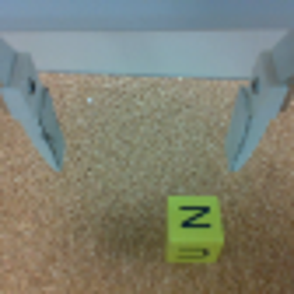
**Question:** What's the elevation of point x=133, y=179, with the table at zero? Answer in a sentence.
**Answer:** Its height is 0.0 cm.

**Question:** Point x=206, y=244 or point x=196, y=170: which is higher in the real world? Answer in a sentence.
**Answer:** Point x=206, y=244 is higher.

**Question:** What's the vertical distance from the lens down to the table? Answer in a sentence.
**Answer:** The camera is at 25.9 cm.

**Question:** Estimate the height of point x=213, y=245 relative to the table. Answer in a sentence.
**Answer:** Its height is 2.9 cm.

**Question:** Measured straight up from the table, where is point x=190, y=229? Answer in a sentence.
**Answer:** Its height is 3.2 cm.

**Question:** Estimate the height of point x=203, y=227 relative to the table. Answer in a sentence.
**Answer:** It's 3.2 cm up.

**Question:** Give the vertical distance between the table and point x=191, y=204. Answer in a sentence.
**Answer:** It's 3.2 cm up.

